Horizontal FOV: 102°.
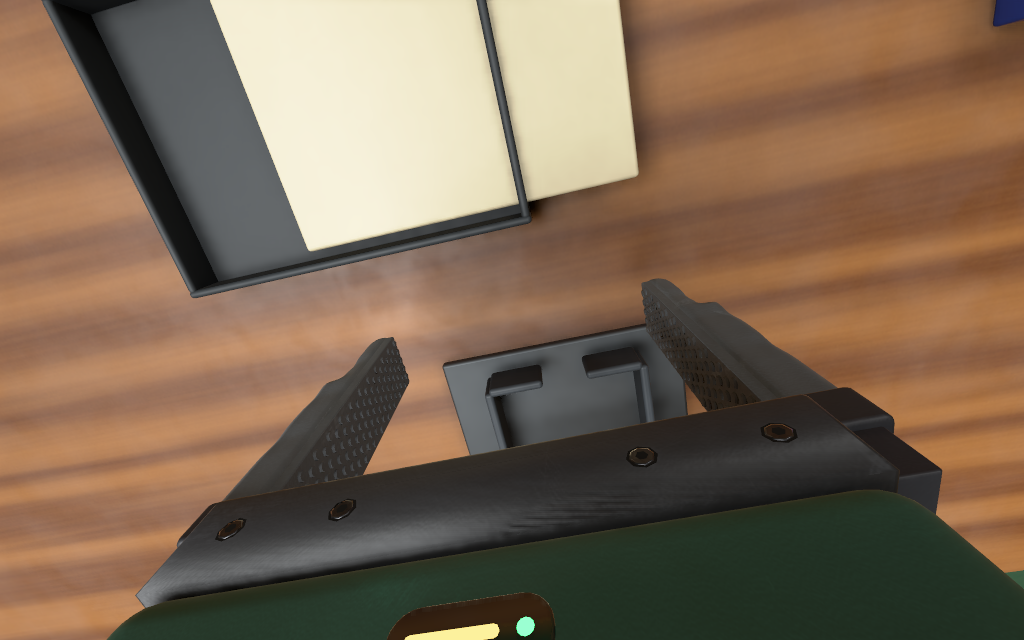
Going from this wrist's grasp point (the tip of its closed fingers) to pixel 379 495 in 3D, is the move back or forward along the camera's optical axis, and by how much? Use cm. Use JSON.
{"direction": "back", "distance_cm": 11.4}

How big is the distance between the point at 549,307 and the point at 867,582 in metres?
0.201

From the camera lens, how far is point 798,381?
90 mm

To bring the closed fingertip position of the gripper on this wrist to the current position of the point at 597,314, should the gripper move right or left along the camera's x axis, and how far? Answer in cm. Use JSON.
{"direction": "right", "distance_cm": 4.6}

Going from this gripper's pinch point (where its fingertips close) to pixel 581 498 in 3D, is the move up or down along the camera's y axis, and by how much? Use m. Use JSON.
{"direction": "down", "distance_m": 0.019}

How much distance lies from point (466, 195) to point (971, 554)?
0.189 m

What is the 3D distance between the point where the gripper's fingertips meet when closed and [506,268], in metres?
0.058

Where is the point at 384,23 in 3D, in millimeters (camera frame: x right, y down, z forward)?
(-53, -124, 174)

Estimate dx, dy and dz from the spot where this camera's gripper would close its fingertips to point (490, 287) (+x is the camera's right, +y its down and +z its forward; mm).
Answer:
(-16, -25, 50)

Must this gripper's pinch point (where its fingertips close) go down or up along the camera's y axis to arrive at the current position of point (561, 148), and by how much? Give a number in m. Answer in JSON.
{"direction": "up", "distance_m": 0.084}

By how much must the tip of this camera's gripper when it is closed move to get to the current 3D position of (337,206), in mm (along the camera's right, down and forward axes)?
(-87, -61, 15)

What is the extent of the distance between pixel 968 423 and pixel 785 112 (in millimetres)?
232

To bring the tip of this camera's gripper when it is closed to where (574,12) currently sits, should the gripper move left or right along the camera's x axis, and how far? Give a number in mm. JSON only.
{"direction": "right", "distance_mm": 22}

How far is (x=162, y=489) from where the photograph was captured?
292mm

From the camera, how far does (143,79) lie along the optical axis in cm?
19.6

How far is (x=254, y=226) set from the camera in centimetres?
21.9

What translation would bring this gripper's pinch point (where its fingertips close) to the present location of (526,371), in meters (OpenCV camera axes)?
(0.005, 0.023, 0.053)

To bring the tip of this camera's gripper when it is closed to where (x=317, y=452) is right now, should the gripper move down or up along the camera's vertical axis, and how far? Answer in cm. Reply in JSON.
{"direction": "down", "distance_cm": 3.0}

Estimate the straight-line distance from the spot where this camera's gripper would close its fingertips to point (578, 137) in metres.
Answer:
0.093

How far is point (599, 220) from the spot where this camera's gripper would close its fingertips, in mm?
82
